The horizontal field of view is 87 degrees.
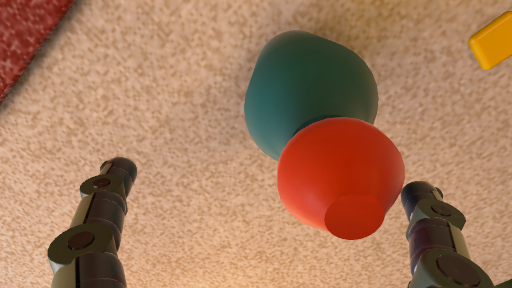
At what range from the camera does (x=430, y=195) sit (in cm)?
8.0

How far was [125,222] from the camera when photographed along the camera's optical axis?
0.352 m

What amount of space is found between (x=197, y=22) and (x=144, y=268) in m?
0.339

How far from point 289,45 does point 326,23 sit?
0.454ft

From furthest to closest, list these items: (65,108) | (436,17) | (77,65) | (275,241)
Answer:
(275,241), (65,108), (77,65), (436,17)

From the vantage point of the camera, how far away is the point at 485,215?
1.043 feet

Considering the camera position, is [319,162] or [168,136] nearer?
[319,162]

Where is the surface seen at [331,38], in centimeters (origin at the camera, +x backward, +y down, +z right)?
(-24.5, -9.6, 6.9)

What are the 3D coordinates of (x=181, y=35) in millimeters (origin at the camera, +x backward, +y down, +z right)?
(-251, -101, -69)

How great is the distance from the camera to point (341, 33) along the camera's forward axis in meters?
0.243

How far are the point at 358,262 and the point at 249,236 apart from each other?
150 millimetres

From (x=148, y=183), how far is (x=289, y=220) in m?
0.178

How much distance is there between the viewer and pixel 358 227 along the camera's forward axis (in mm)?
66

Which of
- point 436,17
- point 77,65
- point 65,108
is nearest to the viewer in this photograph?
point 436,17

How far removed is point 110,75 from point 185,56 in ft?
0.264

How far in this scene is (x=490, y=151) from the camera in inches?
11.17

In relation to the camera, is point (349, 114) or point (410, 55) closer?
point (349, 114)

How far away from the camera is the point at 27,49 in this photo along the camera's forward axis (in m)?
0.252

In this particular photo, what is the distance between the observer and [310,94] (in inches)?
4.12

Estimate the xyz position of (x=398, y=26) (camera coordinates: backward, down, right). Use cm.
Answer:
(-23.8, -10.4, 12.6)

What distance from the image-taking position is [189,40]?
25.2 cm

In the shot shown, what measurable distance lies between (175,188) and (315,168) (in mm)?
284

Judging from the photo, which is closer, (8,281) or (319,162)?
(319,162)
